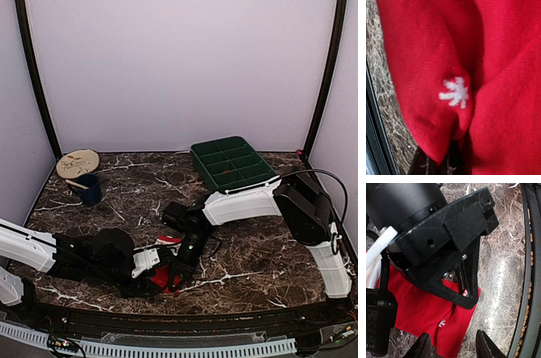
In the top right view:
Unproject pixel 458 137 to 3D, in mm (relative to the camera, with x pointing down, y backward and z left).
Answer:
(18, -76, -2)

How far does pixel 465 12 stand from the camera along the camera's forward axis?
0.063 meters

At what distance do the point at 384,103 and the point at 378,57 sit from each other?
31mm

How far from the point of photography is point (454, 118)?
69 mm

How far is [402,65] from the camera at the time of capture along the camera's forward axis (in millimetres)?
63

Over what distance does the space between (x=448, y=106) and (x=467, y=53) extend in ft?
0.056

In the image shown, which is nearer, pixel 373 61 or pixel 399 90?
pixel 399 90

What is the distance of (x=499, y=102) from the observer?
0.063 m

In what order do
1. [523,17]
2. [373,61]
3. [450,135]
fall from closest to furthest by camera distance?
[523,17], [450,135], [373,61]

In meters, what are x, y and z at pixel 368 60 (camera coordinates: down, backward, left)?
(-0.017, -0.130, 0.055)

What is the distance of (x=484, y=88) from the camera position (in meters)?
0.065

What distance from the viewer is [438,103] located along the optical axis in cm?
6.4

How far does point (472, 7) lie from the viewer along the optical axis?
0.201 feet

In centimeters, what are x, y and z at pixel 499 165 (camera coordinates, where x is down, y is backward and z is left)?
(2.7, -7.1, -1.6)

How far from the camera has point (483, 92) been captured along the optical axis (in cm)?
6.5

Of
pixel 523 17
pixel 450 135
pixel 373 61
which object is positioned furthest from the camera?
pixel 373 61

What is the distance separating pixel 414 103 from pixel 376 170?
16.6 centimetres

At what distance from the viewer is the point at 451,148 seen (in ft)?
0.234

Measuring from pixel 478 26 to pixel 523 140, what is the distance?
0.036m

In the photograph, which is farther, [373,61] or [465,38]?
[373,61]
